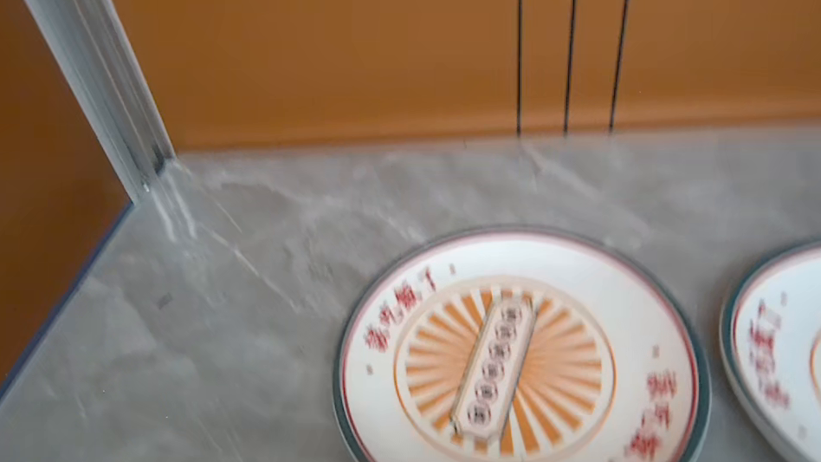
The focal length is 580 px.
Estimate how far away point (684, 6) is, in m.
0.41
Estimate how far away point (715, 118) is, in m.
0.46
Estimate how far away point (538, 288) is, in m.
0.34
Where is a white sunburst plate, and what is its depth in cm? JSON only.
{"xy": [520, 397], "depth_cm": 29.5}
